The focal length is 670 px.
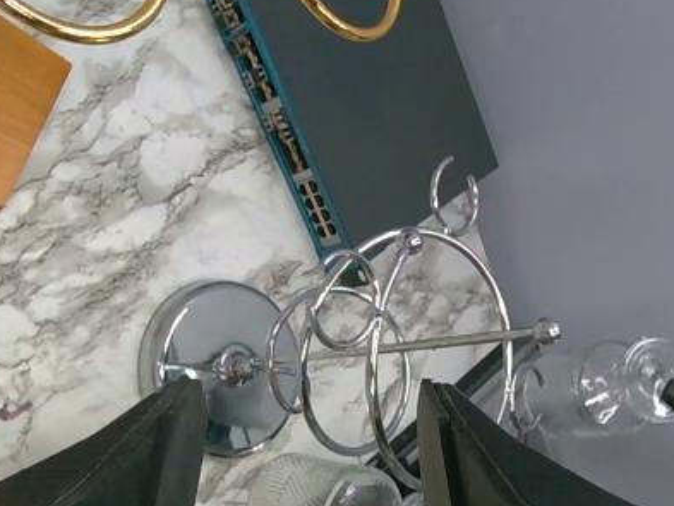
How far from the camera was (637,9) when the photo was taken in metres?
0.684

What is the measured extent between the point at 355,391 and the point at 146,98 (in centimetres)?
33.0

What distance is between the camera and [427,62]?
0.749m

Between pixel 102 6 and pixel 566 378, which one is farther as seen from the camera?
pixel 102 6

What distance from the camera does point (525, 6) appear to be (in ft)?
2.476

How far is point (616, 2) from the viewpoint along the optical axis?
69.5 centimetres

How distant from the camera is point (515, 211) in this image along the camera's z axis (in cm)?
84.2

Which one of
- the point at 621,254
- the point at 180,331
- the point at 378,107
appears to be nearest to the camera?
the point at 180,331

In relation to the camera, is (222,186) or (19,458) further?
(222,186)

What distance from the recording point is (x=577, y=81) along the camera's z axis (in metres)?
0.745

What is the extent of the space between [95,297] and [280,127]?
8.91 inches

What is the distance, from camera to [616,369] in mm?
432

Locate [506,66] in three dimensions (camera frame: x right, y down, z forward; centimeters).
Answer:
(19.5, -21.3, 79.0)

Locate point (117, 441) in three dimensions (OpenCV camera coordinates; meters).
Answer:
(-0.034, 0.030, 0.103)

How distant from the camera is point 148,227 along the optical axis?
53.1 cm

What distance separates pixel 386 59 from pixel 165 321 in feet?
1.186

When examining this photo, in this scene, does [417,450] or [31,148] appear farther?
[417,450]

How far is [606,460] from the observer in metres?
0.867

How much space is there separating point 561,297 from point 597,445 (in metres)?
0.211

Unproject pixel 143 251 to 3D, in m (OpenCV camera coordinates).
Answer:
(-0.150, -0.001, 0.524)

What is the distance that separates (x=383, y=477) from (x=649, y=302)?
513mm

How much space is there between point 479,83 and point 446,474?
75.8 cm

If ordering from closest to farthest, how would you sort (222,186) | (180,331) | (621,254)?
(180,331) < (222,186) < (621,254)
